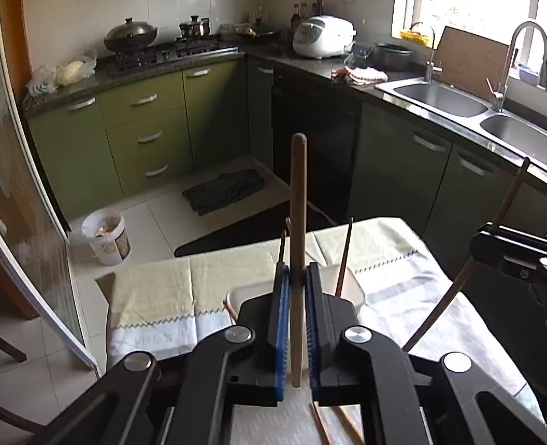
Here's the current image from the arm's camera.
Where along the depth axis is the small bucket at <105, 234>, counting from the camera? Answer in mm. Format: JSON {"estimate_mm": 1526}
Find the depth of the double sink at <479, 114>. Answer in mm. Format: JSON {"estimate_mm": 962}
What's the depth of the pale patterned cloth at <152, 301> in this frame? Answer in mm. Format: JSON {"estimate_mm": 515}
